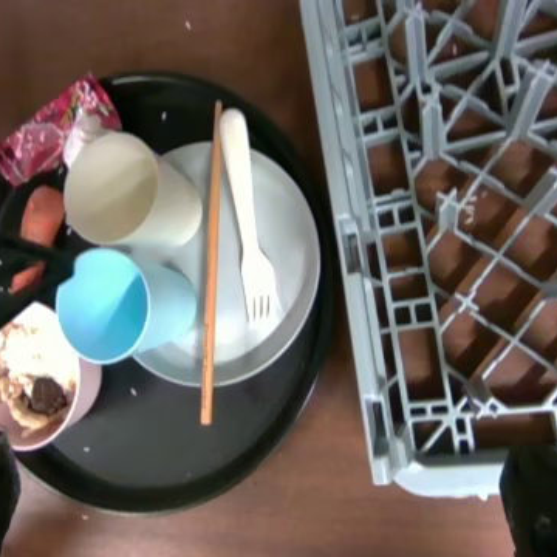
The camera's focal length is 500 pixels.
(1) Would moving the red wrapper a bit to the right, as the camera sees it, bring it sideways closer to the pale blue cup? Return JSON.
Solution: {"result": "yes"}
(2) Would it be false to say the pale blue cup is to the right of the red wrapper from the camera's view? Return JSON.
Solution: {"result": "no"}
